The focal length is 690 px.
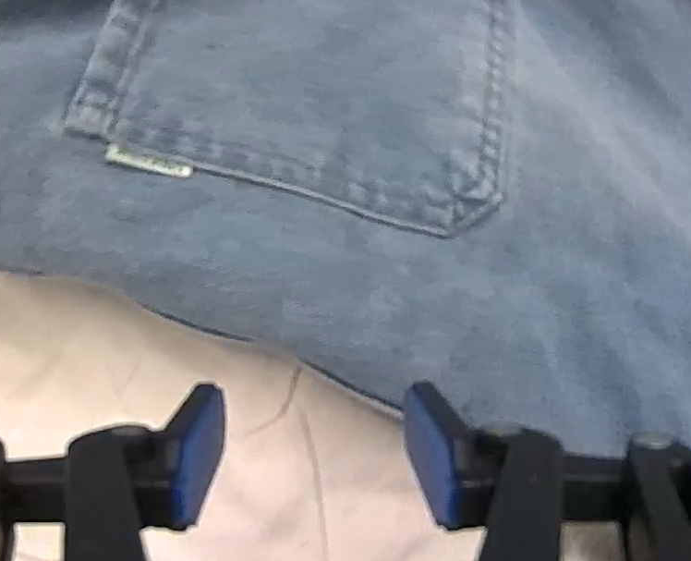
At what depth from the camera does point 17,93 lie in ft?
0.619

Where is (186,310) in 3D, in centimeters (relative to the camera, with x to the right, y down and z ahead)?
(-4.6, 0.9, 19.6)

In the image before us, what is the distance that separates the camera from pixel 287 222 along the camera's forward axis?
21.2cm

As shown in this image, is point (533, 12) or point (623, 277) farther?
point (533, 12)

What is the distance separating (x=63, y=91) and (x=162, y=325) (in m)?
0.086

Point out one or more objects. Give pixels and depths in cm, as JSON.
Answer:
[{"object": "faded blue denim trousers", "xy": [412, 104], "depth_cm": 24.4}, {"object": "white quilted bedding", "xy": [98, 372], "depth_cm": 22.8}]

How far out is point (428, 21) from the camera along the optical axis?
25.6 cm

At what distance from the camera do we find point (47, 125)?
189 millimetres

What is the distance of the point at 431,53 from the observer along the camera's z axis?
9.91 inches

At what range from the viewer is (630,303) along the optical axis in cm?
23.8

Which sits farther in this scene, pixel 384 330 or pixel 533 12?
pixel 533 12

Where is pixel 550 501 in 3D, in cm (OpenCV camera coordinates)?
(2.6, 2.8, 8.2)

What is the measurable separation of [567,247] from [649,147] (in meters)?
0.078

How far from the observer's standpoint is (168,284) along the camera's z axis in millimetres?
191

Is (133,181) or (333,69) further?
(333,69)

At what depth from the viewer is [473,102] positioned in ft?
0.825

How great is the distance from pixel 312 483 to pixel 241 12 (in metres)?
0.169

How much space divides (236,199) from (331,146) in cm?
4.0
